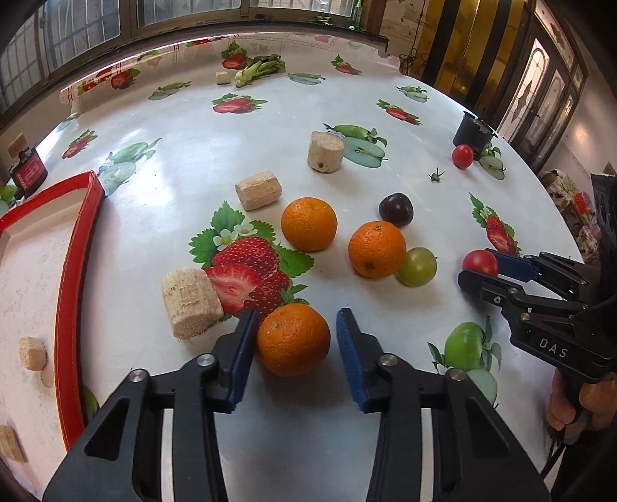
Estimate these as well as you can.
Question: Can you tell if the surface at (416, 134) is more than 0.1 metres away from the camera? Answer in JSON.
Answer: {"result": true}

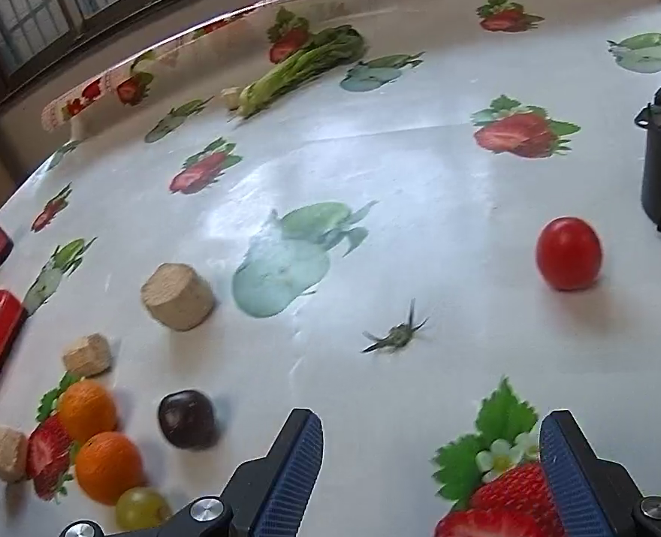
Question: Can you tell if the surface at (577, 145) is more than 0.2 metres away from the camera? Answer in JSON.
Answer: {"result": true}

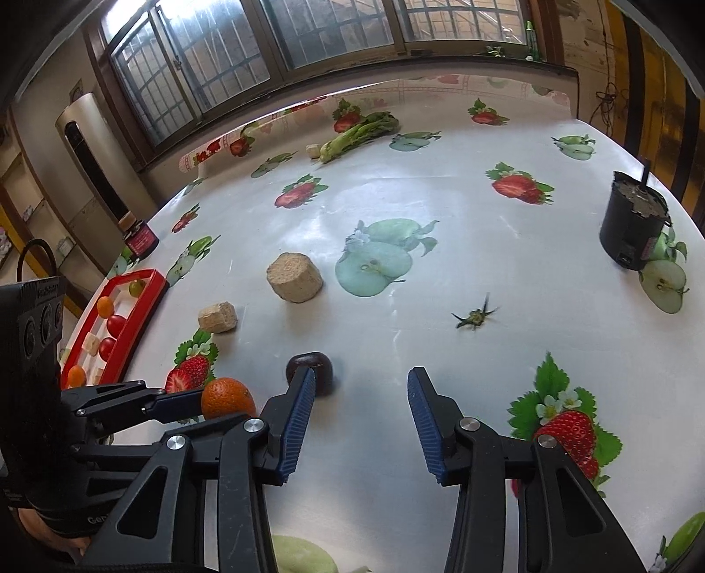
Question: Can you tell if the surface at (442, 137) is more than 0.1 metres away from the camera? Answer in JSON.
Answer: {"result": true}

